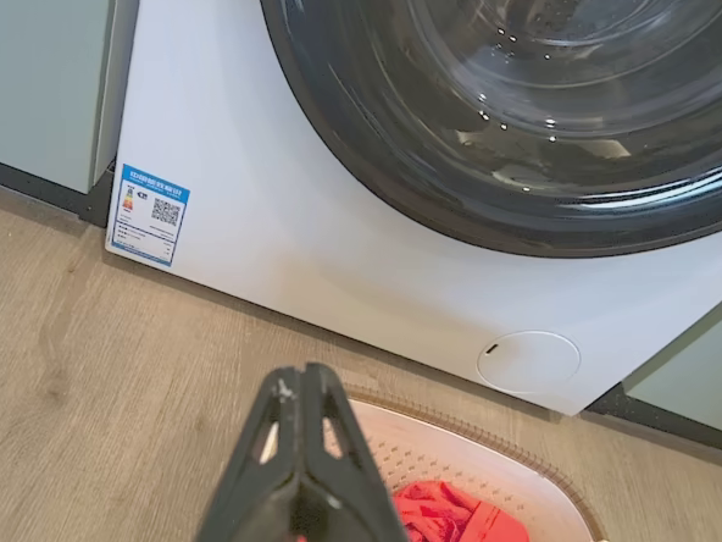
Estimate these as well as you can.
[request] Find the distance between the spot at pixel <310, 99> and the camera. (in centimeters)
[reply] Approximately 46.7 cm
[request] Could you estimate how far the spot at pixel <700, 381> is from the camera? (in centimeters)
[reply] Approximately 71.6 cm
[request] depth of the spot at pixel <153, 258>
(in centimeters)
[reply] Approximately 64.0 cm
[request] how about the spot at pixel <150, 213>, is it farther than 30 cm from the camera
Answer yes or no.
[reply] Yes
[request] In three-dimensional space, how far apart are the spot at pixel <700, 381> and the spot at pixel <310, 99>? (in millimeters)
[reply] Approximately 566 mm
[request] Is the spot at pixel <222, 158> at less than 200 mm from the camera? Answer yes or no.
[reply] No
